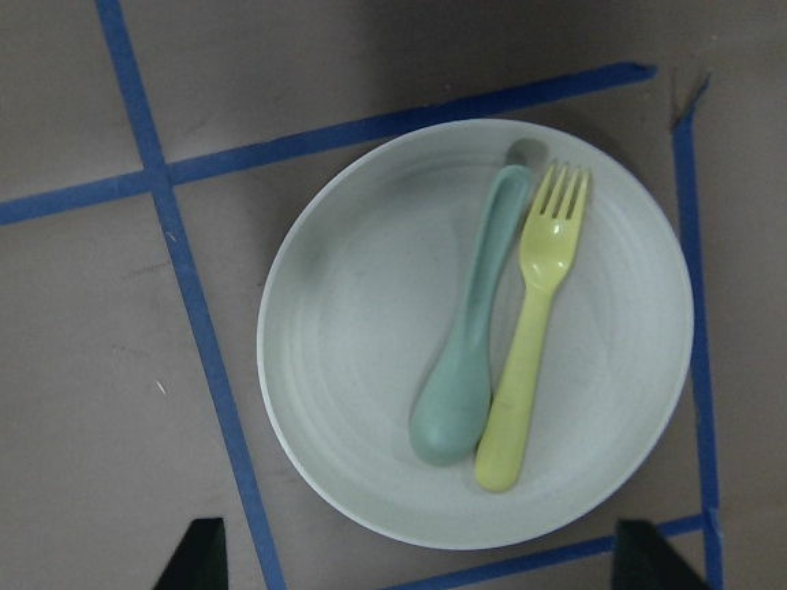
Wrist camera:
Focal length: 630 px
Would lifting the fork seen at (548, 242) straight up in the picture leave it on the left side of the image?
No.
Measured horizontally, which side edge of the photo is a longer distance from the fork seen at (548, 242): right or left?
Left.
